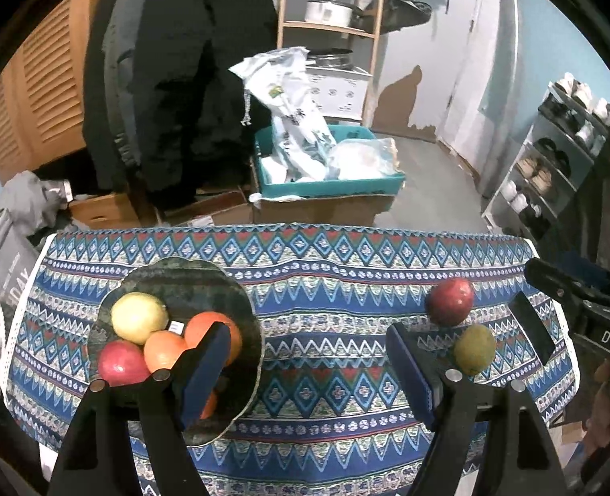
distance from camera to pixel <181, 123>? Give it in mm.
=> Roughly 481 mm.
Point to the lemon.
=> <137, 317>
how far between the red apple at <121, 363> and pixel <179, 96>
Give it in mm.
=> Roughly 508 mm in a straight line.
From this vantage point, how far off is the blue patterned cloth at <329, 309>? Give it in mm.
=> It's about 300 mm away.
